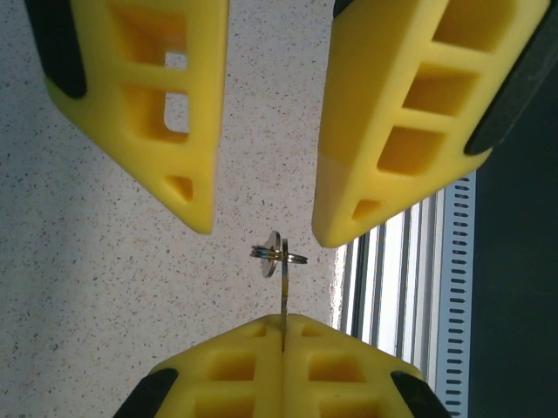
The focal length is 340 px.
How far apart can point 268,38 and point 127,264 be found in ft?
0.959

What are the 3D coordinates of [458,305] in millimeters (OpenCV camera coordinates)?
(203, 110, 381)

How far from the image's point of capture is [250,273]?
355 mm

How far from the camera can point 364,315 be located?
0.365 meters

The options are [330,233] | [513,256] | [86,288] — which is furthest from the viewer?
[513,256]

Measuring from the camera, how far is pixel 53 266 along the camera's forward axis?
12.98 inches

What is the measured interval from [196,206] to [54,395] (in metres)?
0.363

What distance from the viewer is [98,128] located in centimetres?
5.6

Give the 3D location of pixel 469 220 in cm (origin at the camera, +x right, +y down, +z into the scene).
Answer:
(22.3, 1.4, 39.5)

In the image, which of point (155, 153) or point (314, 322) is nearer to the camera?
point (155, 153)

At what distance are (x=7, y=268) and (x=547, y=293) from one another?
0.516m

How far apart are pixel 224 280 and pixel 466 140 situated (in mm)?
316

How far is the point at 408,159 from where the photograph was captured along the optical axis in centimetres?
6.8

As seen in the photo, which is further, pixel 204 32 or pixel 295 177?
pixel 295 177

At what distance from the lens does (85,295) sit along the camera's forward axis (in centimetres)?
33.1

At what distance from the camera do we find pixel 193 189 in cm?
6.9

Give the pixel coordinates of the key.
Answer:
(282, 296)

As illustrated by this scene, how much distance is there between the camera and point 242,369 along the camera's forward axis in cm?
7.1
